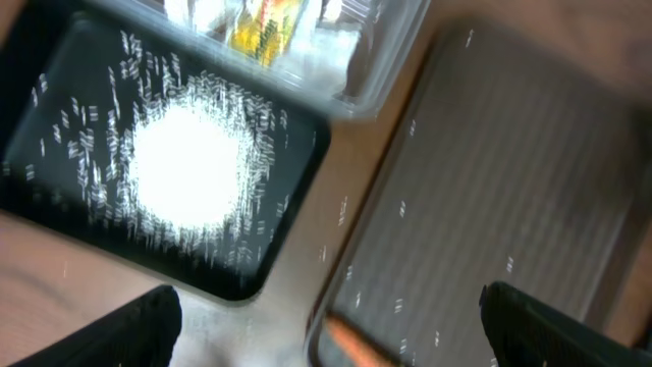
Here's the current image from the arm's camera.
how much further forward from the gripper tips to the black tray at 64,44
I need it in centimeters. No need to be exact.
Something like 26 cm.
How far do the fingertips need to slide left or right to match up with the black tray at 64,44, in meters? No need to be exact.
Roughly 0.24 m left for the black tray at 64,44.
